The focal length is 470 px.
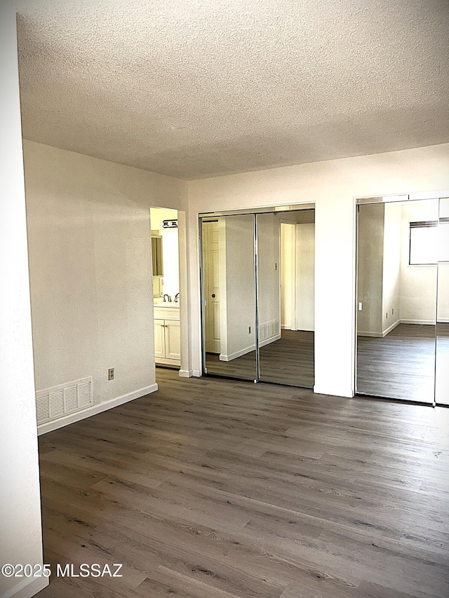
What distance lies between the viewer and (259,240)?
5.69 metres

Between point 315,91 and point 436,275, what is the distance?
102 inches

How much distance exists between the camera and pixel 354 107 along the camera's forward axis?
3.27 metres

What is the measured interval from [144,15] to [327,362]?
4071 millimetres

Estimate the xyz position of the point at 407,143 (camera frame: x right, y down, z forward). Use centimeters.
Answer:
(170, -145, 437)

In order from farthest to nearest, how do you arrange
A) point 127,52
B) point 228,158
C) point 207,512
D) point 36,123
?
1. point 228,158
2. point 36,123
3. point 207,512
4. point 127,52

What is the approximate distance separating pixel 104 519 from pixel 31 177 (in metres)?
2.85

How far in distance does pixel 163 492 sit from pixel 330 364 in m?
2.69

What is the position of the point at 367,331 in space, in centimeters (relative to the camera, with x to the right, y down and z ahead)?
(155, 36, 508)

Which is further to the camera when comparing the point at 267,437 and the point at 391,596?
the point at 267,437

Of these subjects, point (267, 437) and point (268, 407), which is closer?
point (267, 437)

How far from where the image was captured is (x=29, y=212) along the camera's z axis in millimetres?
4035

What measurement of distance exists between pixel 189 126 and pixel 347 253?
2.26 meters

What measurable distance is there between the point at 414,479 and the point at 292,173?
342 centimetres

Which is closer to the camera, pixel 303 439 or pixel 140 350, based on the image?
pixel 303 439

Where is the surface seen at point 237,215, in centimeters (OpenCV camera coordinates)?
(16, -103, 577)

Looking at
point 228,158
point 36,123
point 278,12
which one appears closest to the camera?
point 278,12

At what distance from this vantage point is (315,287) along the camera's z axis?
5270 millimetres

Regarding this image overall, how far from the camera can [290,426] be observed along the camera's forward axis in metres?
4.29

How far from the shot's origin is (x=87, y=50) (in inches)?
91.2

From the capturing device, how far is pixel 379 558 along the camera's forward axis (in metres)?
2.41

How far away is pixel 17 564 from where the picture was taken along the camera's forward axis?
2121 mm

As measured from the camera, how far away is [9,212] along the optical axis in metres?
2.01
